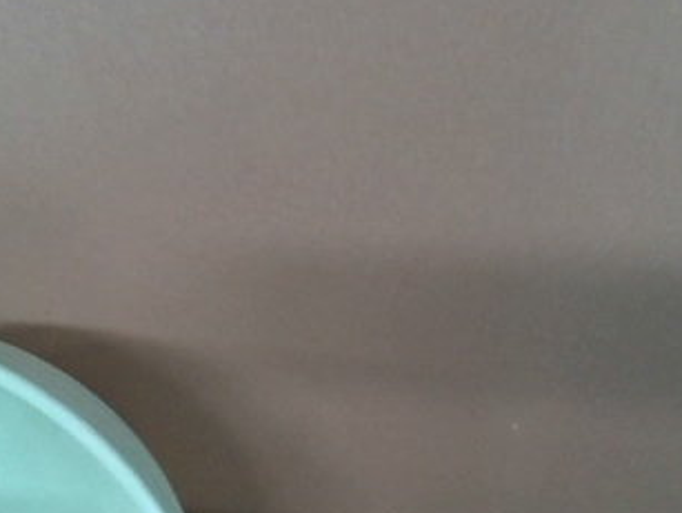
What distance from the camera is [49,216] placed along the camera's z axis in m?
0.194

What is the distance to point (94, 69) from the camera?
0.190 meters

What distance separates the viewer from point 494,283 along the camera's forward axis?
0.650 ft

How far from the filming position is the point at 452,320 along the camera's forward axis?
0.199 metres

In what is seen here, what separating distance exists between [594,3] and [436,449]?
0.103m

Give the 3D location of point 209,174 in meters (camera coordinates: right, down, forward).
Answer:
(-0.030, -0.018, 0.193)

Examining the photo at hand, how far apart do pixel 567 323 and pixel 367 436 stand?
0.052 meters

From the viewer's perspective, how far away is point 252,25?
0.620 ft

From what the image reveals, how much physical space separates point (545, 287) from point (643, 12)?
6.0 cm

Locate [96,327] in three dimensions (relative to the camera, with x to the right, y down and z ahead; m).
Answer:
(-0.058, 0.017, 0.198)

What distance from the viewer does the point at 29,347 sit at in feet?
0.653

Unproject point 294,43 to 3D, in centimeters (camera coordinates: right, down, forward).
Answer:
(-1.0, -4.5, 19.0)

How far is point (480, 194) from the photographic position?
19.5 centimetres

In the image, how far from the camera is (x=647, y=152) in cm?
19.4

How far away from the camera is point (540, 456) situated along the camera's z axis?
20.4 cm

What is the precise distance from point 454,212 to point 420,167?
0.012 meters

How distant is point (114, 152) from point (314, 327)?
0.198 ft

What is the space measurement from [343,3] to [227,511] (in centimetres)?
12.0
